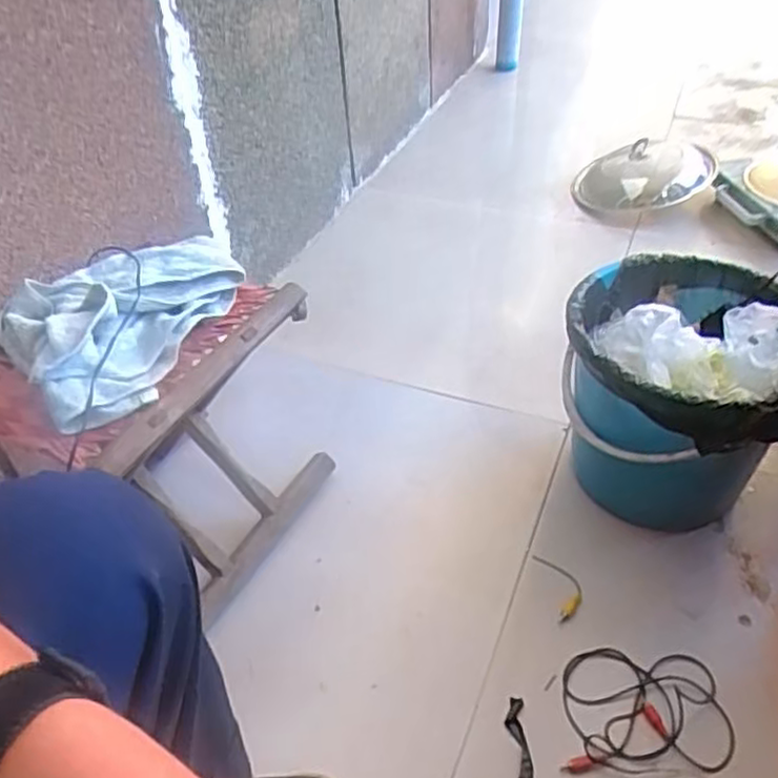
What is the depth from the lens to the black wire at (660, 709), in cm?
75.4
